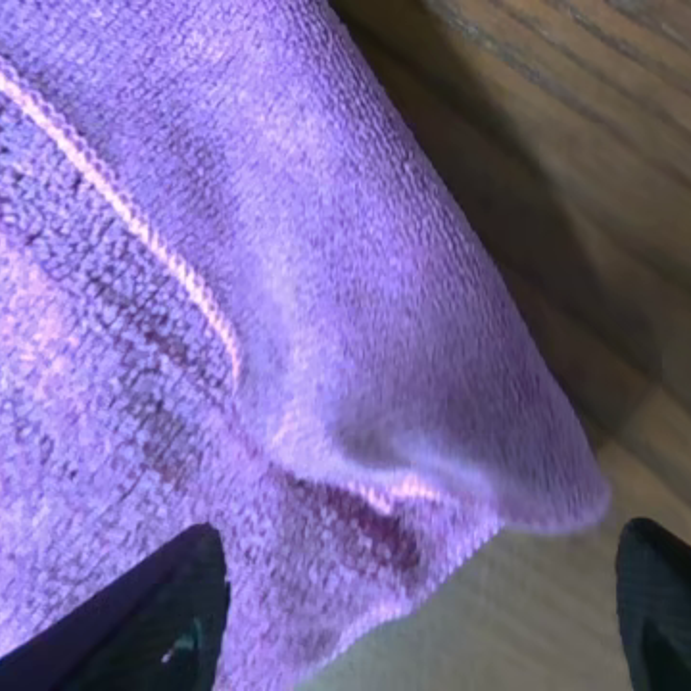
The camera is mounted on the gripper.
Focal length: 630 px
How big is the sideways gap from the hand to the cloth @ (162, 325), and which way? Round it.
0.05 metres left, more or less.

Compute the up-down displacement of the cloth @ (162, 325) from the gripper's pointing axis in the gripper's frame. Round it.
Roughly 0.02 metres up.

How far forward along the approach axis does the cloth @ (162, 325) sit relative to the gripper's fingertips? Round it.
0.05 metres more.

